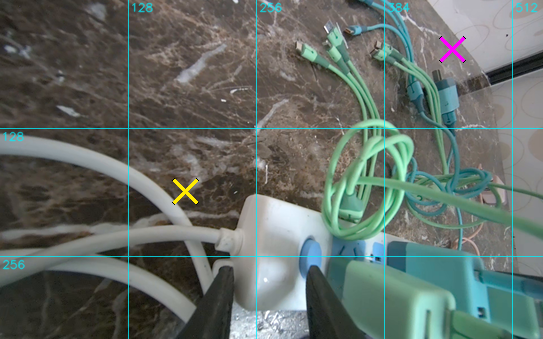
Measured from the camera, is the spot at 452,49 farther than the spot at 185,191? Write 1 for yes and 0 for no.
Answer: 1
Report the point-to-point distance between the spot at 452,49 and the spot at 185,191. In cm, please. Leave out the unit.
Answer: 56.8
